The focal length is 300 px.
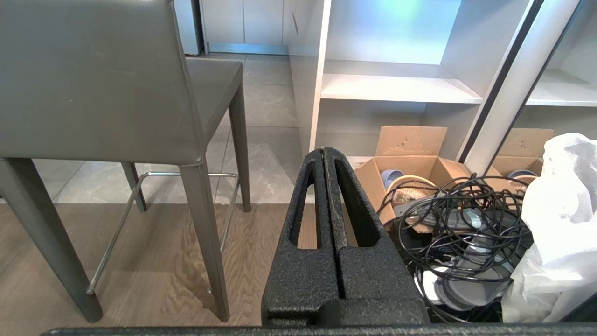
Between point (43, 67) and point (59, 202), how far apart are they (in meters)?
0.958

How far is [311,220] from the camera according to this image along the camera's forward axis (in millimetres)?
1143

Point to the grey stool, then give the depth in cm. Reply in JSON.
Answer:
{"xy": [93, 75], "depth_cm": 41.0}

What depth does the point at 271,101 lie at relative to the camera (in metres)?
1.893

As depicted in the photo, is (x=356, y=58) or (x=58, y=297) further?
(x=356, y=58)

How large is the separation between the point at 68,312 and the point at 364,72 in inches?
47.00

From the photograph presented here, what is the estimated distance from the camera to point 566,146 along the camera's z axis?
0.657 m

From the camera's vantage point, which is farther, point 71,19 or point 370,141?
point 370,141

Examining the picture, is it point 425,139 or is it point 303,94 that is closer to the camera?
point 425,139

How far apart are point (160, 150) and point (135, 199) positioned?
0.723 meters

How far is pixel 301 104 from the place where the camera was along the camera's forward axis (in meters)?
1.356

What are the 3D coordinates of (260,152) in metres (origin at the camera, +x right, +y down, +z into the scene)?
(-0.197, -0.085, 1.466)

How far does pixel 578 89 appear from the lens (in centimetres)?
110.4

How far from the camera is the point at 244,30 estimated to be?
2.444m

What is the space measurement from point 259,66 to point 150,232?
1.659m

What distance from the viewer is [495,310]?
0.625 metres

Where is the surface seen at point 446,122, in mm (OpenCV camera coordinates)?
(580, -189, 1197)

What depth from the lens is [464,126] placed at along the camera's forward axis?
1.085 meters
